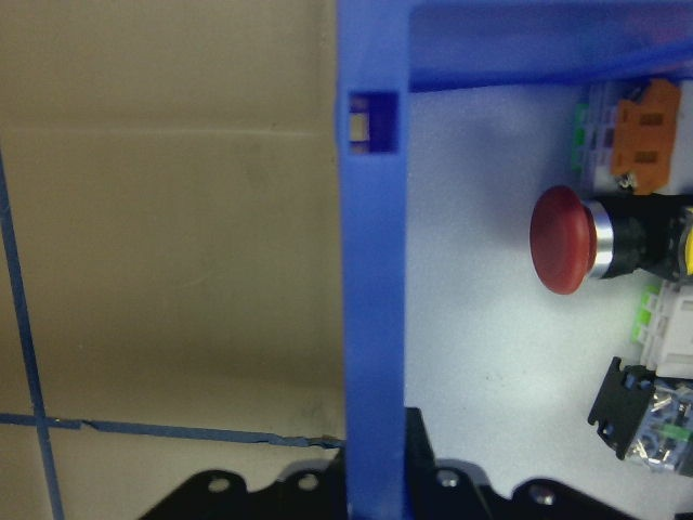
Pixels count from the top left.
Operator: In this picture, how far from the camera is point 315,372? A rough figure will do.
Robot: ~0.37 m
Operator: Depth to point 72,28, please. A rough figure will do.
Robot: ~0.33 m
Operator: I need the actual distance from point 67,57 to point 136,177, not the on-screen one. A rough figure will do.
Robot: ~0.09 m
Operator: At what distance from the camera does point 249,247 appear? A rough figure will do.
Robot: ~0.35 m
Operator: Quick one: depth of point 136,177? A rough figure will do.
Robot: ~0.35 m
